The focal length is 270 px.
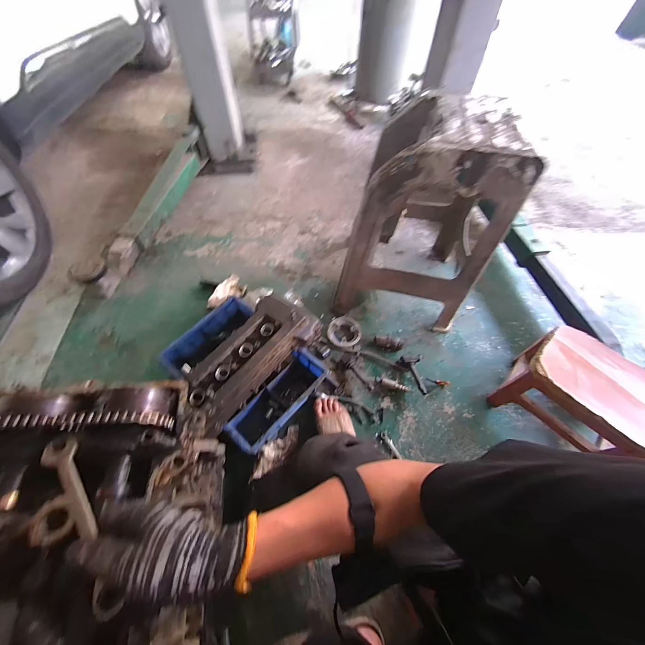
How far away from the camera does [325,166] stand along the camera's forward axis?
162.7 centimetres

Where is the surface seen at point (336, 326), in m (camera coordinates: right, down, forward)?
(0.053, 0.016, 1.012)

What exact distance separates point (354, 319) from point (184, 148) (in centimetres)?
132.0

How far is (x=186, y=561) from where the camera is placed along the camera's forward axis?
8.93 inches

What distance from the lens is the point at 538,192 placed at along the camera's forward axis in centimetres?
154.6

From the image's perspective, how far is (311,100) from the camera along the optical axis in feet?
7.045

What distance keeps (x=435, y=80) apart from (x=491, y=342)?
4.154ft

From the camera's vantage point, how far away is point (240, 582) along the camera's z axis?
0.237m

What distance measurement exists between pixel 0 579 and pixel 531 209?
2133mm

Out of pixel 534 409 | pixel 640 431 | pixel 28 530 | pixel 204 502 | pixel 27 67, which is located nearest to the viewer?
pixel 28 530

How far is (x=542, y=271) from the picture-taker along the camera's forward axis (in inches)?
44.23

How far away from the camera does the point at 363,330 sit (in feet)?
3.420

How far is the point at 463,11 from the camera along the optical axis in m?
1.078

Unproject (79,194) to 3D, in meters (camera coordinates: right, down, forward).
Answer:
(-1.284, -0.674, 1.451)

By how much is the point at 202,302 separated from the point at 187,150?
3.123 ft

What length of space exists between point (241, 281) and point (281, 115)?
1.607 meters

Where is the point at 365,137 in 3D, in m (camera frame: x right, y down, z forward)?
(0.288, -1.222, 1.822)

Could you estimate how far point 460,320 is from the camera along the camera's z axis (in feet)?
3.469

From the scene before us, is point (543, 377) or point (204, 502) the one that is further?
point (543, 377)

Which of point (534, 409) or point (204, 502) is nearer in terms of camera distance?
point (204, 502)

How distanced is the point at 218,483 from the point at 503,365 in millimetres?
975

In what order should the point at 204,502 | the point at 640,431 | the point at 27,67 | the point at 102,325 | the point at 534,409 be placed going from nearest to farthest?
the point at 204,502 < the point at 640,431 < the point at 534,409 < the point at 102,325 < the point at 27,67

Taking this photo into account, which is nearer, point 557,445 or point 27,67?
point 557,445
